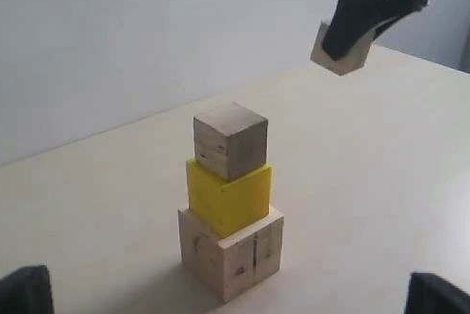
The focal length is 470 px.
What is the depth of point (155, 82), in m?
0.798
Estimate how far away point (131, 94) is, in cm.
78.1
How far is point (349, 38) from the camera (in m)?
0.385
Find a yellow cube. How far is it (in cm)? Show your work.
Location: (229, 206)
Opposite edges: (189, 196), (269, 202)
Apparent size = sqrt((269 - 189)^2 + (202 - 196)^2) = 80 px
Actual size: about 8.0 cm
Distance from the camera = focal length * actual size / apparent size = 470 * 8.0 / 80 = 47.0 cm
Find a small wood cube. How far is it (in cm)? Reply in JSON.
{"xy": [229, 132], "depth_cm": 40.5}
